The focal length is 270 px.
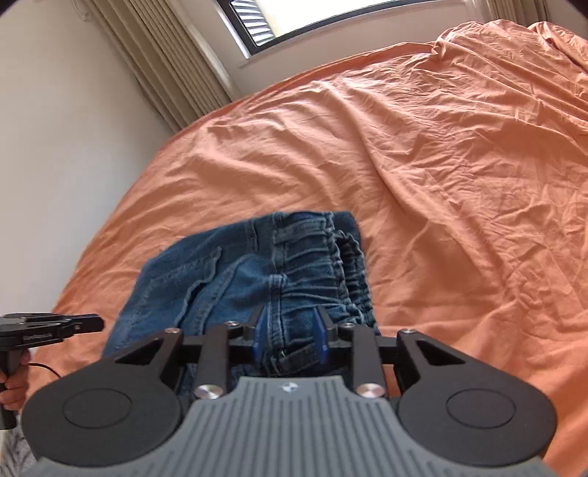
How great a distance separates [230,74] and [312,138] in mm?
1374

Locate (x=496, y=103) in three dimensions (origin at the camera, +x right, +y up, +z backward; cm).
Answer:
(32.6, 22.7, -29.9)

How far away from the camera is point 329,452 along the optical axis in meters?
0.04

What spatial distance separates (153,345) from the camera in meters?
0.08

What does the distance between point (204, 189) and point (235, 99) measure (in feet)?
3.84

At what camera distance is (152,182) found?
703 millimetres

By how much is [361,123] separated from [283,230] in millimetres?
251

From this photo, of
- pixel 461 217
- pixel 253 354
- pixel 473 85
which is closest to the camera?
pixel 253 354

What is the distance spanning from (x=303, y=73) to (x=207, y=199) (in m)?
0.59

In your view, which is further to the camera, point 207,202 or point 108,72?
point 108,72

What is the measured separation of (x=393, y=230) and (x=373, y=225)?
23 millimetres

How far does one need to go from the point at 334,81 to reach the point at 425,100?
328 millimetres

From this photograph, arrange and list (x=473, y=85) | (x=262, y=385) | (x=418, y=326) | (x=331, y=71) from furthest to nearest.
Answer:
(x=331, y=71) > (x=473, y=85) > (x=418, y=326) > (x=262, y=385)

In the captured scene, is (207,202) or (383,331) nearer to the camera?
(383,331)

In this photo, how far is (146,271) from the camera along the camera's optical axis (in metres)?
0.34

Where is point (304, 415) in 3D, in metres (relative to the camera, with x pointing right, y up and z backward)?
(0.003, -0.035, -0.049)

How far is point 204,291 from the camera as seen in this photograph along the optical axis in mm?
261

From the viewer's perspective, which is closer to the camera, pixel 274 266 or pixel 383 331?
pixel 383 331

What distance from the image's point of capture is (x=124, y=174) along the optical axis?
1.29 m

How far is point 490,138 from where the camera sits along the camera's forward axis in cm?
26.4

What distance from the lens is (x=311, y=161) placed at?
1.344 ft

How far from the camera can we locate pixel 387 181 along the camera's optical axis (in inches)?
11.47

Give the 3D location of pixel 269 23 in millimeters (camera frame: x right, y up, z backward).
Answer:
(-137, 1385, -1279)
